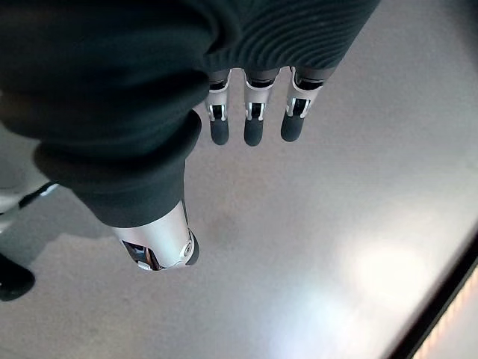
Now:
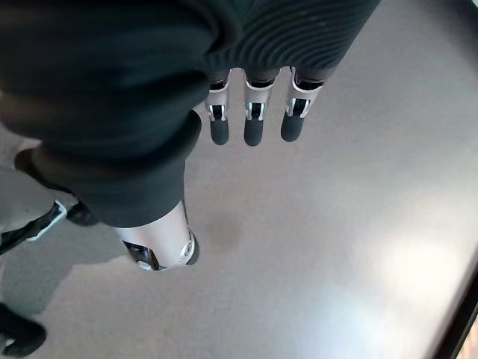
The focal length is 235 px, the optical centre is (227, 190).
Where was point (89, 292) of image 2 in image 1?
[81, 247]
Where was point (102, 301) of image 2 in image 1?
[94, 258]
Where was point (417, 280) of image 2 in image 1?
[393, 278]
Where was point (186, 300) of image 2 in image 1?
[177, 268]
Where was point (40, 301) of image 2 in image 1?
[30, 250]
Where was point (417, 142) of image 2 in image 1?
[420, 149]
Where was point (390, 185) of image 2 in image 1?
[387, 186]
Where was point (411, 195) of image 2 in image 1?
[404, 199]
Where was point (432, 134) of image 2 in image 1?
[434, 143]
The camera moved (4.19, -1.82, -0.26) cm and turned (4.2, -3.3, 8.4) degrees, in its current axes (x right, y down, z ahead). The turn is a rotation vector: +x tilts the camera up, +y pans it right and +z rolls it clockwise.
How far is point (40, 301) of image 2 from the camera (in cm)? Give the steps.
Match in image 1: (30, 250)
Lens distortion: small
Corrected for the turn = (30, 250) rotated by (-4.2, 3.3, -8.4) degrees = (59, 292)
Shift in x = 59 - 40 = 19 px
Pixels from centre = 59 - 227 = -168 px
Depth = (focal length × move right - pixels from centre × move ahead) / shift = (235 × 4.19 - (-168) × (-0.26)) / 19 = (984.65 - 43.68) / 19 = 940.97 / 19 = 49.5 cm
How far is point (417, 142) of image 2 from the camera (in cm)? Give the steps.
Match in image 1: (420, 149)
Lens distortion: small
Corrected for the turn = (420, 149) rotated by (-4.2, 3.3, -8.4) degrees = (433, 135)
Shift in x = 433 - 417 = 16 px
Pixels from centre = 433 - 227 = 206 px
Depth = (focal length × move right - pixels from centre × move ahead) / shift = (235 × 4.19 - 206 × (-0.26)) / 16 = (984.65 - (-53.56)) / 16 = 1038.21 / 16 = 64.9 cm
